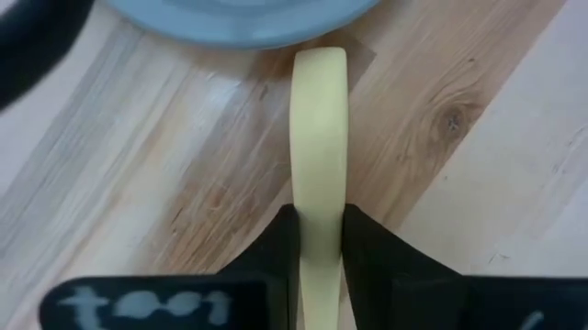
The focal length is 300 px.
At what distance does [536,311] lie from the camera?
0.123ft

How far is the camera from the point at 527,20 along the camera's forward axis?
109 millimetres

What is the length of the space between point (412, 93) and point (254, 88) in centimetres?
5.9

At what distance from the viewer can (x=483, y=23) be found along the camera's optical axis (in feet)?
0.360

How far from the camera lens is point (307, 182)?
0.095m

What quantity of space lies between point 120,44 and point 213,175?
61 mm

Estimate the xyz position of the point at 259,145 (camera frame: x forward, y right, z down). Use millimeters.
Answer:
(112, -14, -9)

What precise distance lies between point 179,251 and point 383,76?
0.101m

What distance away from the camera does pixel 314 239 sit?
10.0cm

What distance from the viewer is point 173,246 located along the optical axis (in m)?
0.113

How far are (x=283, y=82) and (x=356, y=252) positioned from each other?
6.6 cm

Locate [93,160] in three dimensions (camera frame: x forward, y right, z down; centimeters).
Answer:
(11.3, -7.8, -0.3)

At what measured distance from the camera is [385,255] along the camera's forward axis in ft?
0.232

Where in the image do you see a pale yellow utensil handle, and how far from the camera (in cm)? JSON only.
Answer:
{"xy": [321, 137], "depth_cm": 9.1}

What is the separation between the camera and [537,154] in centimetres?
11.0
